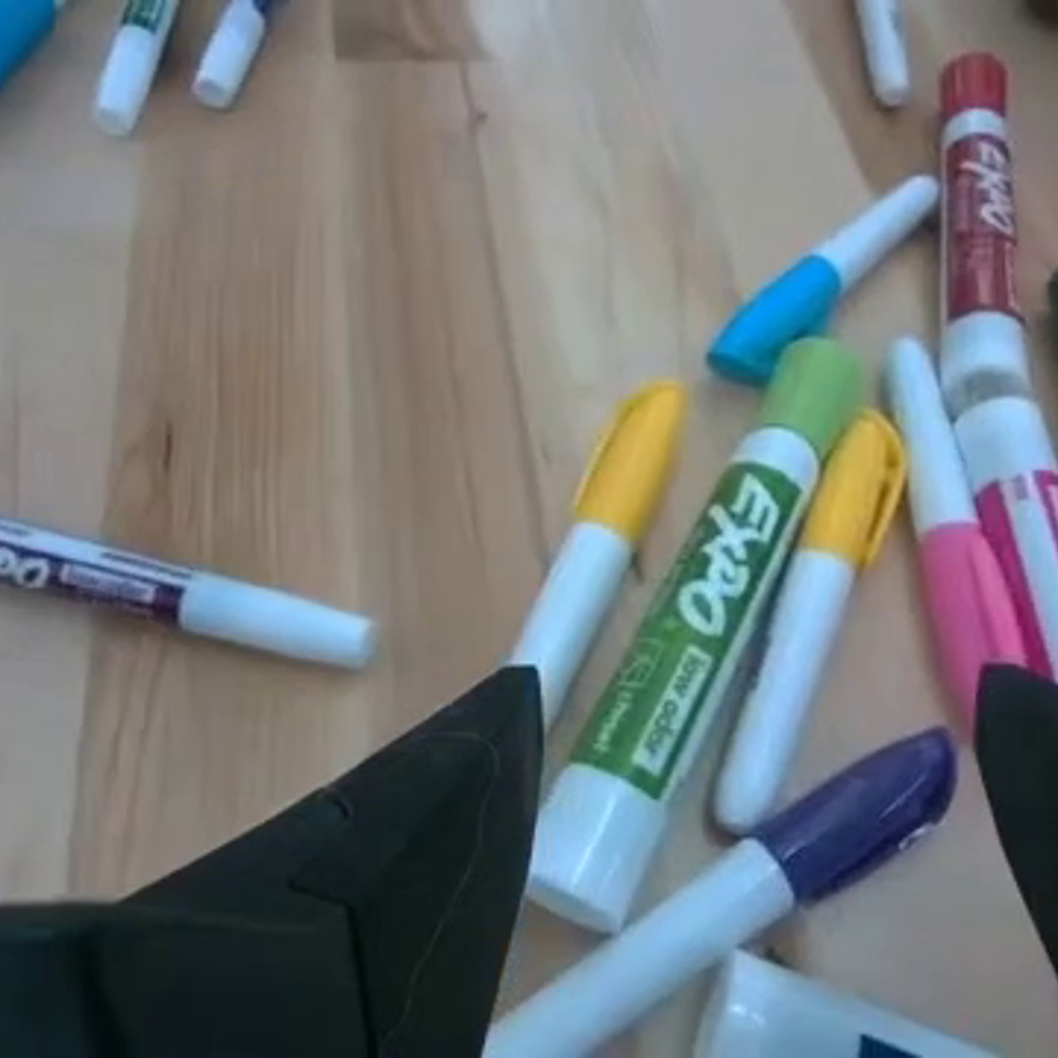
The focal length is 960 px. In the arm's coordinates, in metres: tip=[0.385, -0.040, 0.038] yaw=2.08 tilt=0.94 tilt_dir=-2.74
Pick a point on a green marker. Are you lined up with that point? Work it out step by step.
Green marker: at (653, 715)
Where the gripper would land, going straight down: (683, 822)
Error right in the image ~ -0.008 m
Error up in the image ~ 0.011 m
Image right, in the arm's axes = (cos(yaw), sin(yaw)) = (cos(2.08), sin(2.08)) = (-0.487, 0.873)
Image up, in the arm's axes = (-sin(yaw), cos(yaw)) = (-0.873, -0.487)
Move = error right * image right + error up * image up = -0.008 * (-0.487, 0.873) + 0.011 * (-0.873, -0.487) = (-0.006, -0.012) m
Goal = tip + move = (0.385, -0.040) + (-0.006, -0.012) = (0.379, -0.052) m
Length of the move = sqrt((-0.006)**2 + (-0.012)**2) = 0.013 m
Lined up (within 0.02 m)? 0.013 < 0.02, so yes
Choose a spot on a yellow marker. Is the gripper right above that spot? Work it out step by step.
Yellow marker: at (627, 471)
Where the gripper would land, going straight down: (683, 822)
Error right in the image ~ -0.012 m
Error up in the image ~ 0.061 m
Image right, in the arm's axes = (cos(yaw), sin(yaw)) = (cos(2.08), sin(2.08)) = (-0.487, 0.873)
Image up, in the arm's axes = (-sin(yaw), cos(yaw)) = (-0.873, -0.487)
Move = error right * image right + error up * image up = -0.012 * (-0.487, 0.873) + 0.061 * (-0.873, -0.487) = (-0.047, -0.040) m
Goal = tip + move = (0.385, -0.040) + (-0.047, -0.040) = (0.338, -0.080) m
Length of the move = sqrt((-0.047)**2 + (-0.040)**2) = 0.062 m
Lined up (within 0.02 m)? 0.062 >= 0.02, so no
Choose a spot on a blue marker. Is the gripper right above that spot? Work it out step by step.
Blue marker: at (786, 312)
Where the gripper would land, going straight down: (683, 822)
Error right in the image ~ 0.020 m
Error up in the image ~ 0.106 m
Image right, in the arm's axes = (cos(yaw), sin(yaw)) = (cos(2.08), sin(2.08)) = (-0.487, 0.873)
Image up, in the arm's axes = (-sin(yaw), cos(yaw)) = (-0.873, -0.487)
Move = error right * image right + error up * image up = 0.020 * (-0.487, 0.873) + 0.106 * (-0.873, -0.487) = (-0.102, -0.034) m
Goal = tip + move = (0.385, -0.040) + (-0.102, -0.034) = (0.283, -0.074) m
Length of the move = sqrt((-0.102)**2 + (-0.034)**2) = 0.108 m
Lined up (within 0.02 m)? 0.108 >= 0.02, so no
